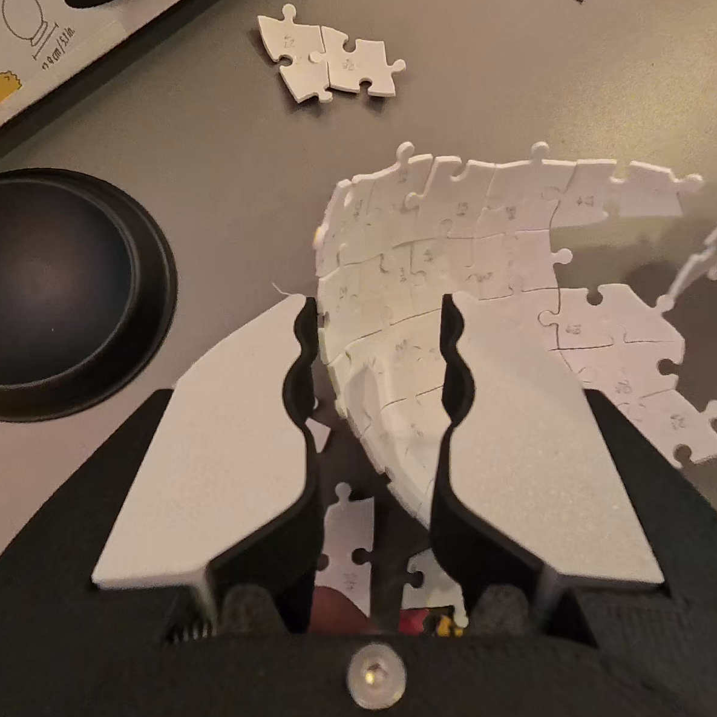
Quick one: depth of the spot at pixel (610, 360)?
I'd estimate 16 centimeters.
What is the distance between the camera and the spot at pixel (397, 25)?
About 21 centimeters from the camera.
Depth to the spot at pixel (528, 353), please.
It's 10 centimeters away.
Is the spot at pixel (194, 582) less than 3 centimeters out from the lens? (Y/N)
N
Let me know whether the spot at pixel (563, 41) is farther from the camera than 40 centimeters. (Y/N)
N
